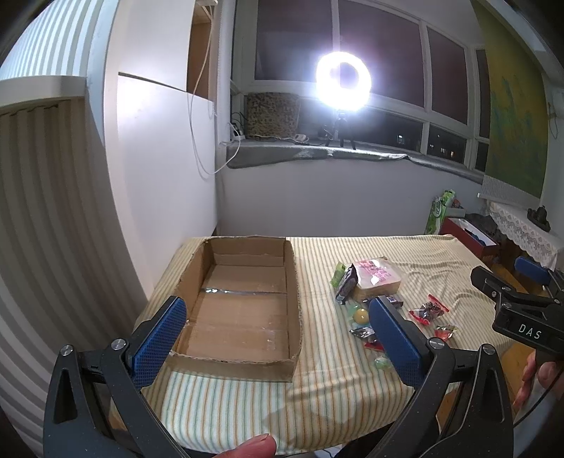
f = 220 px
measured distance the empty cardboard box near [242, 310] to the spot at [328, 280] - 17.0cm
the empty cardboard box near [242, 310] observed depth - 32.2cm
the spot at [328, 280] z distance from camera - 39.7cm
the spot at [302, 276] z-depth - 40.6cm
distance the spot at [373, 86] to the spot at [298, 184] - 123.1cm
lens-to-spot at [313, 51] distance - 115.9cm
the spot at [373, 86] depth estimate - 128.9cm
